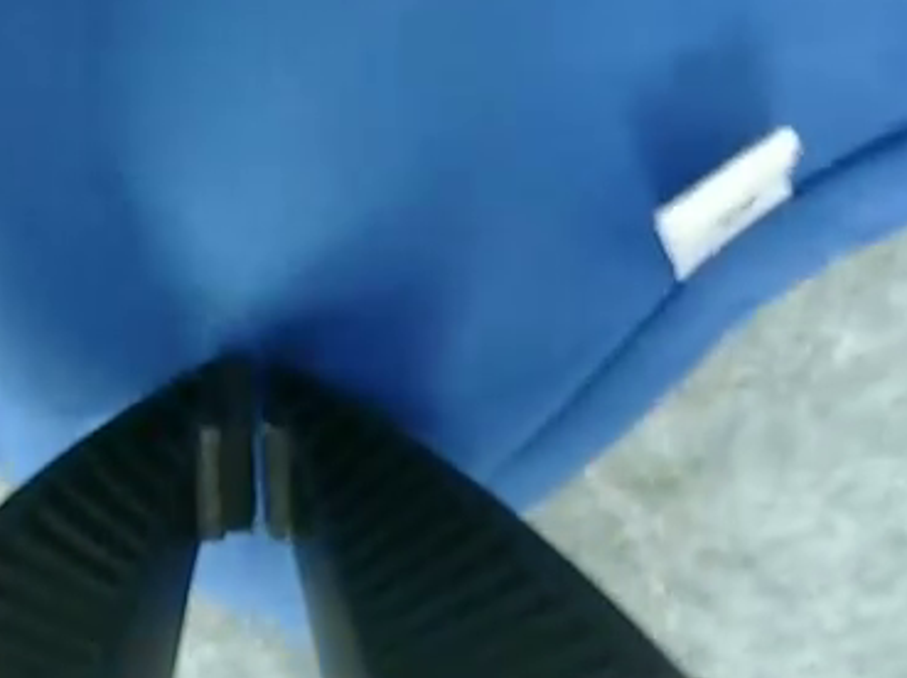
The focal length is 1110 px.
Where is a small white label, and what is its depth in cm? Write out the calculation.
Pixel: (731, 205)
Opposite edges: (664, 250), (800, 142)
Size in pixels = √((800 − 664)² + (250 − 142)²) = 174 px
Actual size ≈ 1.9 cm
Depth = focal length × actual size / size in pixels = 1110 × 1.9 / 174 = 12.1 cm
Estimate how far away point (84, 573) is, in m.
0.095
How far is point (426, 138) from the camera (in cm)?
12.0
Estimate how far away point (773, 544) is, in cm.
16.8
